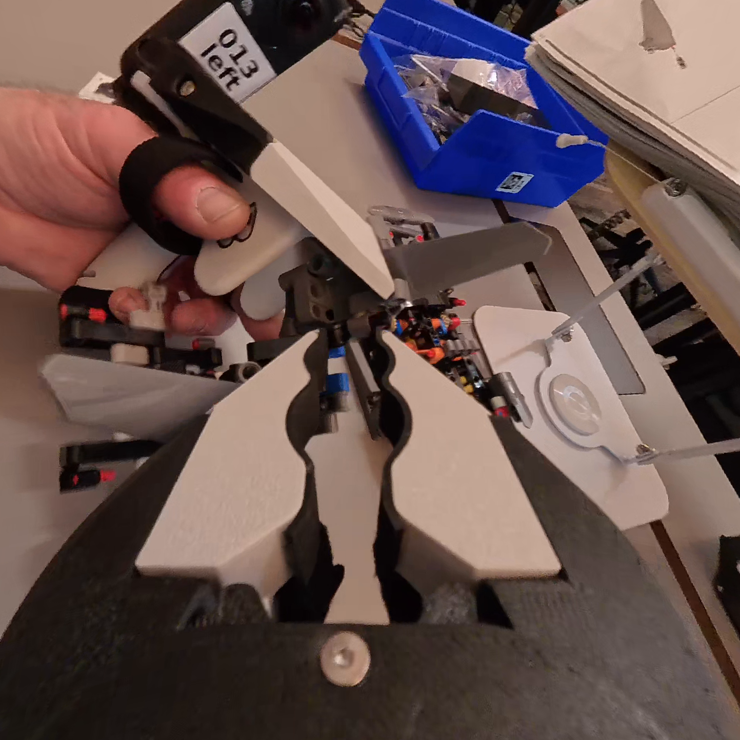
> I'd like the distance from the camera to the lens @ 571,402. Answer in centimetres.
About 40.0 cm.
> How far off is the open instruction booklet @ 710,94 from whoever took this picture (centimetres)?
Somewhere near 26.3 cm.
> How far back from the lens is the spot at pixel 312,286 (centimetres)?
15.3 cm, roughly.
> how far is the spot at pixel 268,397 from the grey panel @ 464,253 in real life
Answer in centimetres.
Straight line: 8.2 cm.
> Taking the spot at pixel 268,397 as the reference, how far behind it is the grey panel @ 464,253 in depth (centimetres)?
Estimated 4.2 cm.
> What distance is the spot at pixel 12,444 from the camera at (centimetres)?
Maybe 19.4 cm.
> For this image, determine the depth of the spot at pixel 224,197. Answer in centimetres.
14.3 cm or so.
